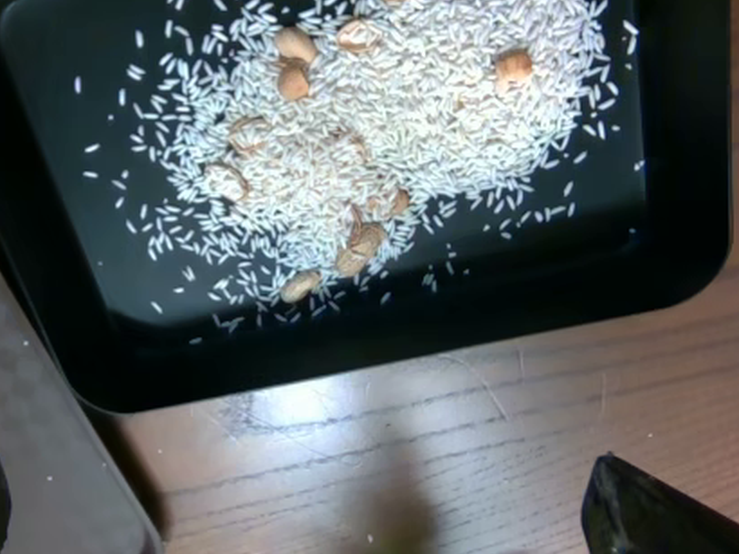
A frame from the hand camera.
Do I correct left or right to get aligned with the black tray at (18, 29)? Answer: left
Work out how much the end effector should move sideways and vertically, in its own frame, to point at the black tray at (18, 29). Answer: 0.113m left, then 0.070m up
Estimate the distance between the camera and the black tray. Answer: 0.241m
